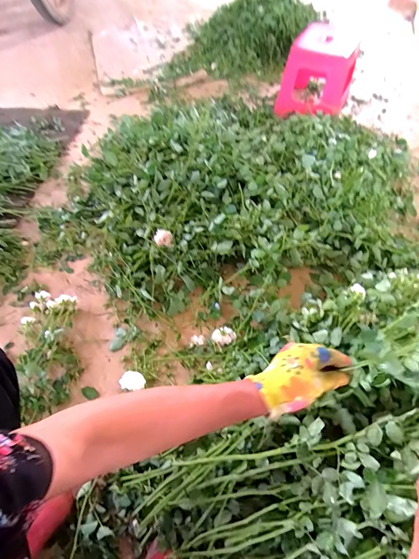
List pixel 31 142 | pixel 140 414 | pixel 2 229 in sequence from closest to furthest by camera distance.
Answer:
pixel 140 414 < pixel 2 229 < pixel 31 142

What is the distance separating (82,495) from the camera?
576 mm

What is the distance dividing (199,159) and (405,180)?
2.396 feet

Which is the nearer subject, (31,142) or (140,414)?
(140,414)

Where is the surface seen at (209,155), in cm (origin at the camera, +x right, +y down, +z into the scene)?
(-0.2, -35.9, 90.9)

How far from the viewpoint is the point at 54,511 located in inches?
21.47

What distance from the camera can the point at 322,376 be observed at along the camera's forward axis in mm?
412

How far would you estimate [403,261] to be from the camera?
0.88 meters

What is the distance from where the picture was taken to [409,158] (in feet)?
3.76

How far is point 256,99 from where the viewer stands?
1.47m

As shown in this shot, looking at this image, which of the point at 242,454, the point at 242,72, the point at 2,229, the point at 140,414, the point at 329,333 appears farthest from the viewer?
the point at 242,72

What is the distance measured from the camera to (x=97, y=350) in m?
0.77

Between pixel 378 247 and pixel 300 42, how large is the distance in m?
0.84

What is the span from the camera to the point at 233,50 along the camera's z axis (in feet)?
5.39

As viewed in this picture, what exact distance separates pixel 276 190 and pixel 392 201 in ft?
1.31

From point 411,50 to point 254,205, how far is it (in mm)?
1689

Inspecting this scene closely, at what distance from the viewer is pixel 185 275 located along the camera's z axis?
840 mm

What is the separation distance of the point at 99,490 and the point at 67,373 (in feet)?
0.85

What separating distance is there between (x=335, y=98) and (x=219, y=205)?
764 mm

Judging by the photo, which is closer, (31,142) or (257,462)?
(257,462)

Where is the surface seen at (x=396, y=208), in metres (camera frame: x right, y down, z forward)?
(0.596, -0.225, 1.024)

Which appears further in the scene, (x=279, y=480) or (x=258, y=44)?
(x=258, y=44)

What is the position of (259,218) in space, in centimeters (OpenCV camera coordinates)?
(13.7, -16.7, 86.6)
